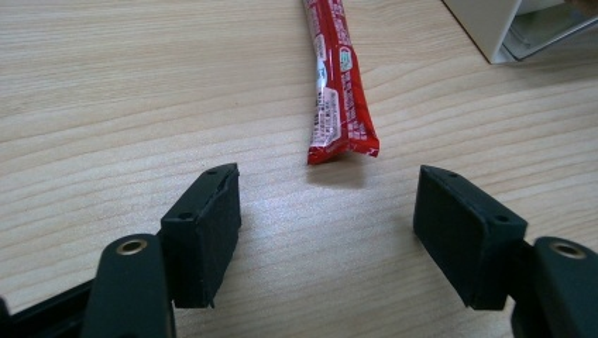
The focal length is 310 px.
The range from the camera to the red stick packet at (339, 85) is 12.7 cm.
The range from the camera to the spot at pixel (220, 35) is 15.9 cm.
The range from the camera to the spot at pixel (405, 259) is 10.6 cm.
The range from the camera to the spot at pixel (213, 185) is 8.1 cm.
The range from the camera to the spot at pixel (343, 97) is 12.4 cm.
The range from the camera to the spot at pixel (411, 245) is 10.8 cm.
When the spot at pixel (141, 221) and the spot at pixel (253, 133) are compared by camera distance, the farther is the spot at pixel (253, 133).
